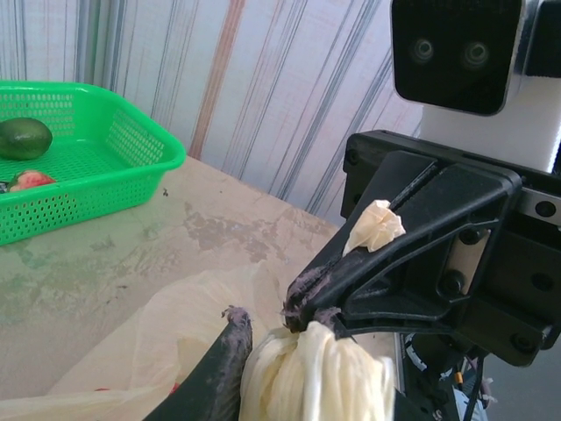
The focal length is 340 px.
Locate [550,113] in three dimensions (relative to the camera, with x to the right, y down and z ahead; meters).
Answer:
(0.097, -0.034, 0.121)

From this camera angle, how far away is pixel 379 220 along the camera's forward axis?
99 millimetres

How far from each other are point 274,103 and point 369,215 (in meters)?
0.633

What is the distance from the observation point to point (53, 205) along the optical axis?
397 millimetres

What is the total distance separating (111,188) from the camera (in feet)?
1.468

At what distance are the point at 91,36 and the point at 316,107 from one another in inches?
18.77

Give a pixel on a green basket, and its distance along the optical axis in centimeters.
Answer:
(132, 145), 58.4 centimeters

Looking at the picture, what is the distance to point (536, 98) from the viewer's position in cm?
12.1

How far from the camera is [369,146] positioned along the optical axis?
15.0cm

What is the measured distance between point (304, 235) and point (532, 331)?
20.87 inches

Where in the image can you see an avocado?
[22, 137]

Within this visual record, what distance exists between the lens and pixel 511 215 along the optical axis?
124 mm

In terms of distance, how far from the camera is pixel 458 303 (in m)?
0.127

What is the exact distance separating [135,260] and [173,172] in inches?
9.68

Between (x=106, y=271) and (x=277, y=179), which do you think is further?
(x=277, y=179)

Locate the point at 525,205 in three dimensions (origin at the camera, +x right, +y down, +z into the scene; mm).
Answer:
(90, -1, 122)

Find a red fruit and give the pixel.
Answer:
(31, 180)

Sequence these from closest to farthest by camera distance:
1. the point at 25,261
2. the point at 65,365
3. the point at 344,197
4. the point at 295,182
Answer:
1. the point at 344,197
2. the point at 65,365
3. the point at 25,261
4. the point at 295,182

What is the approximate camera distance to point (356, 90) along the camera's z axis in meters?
0.651

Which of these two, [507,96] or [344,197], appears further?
[344,197]
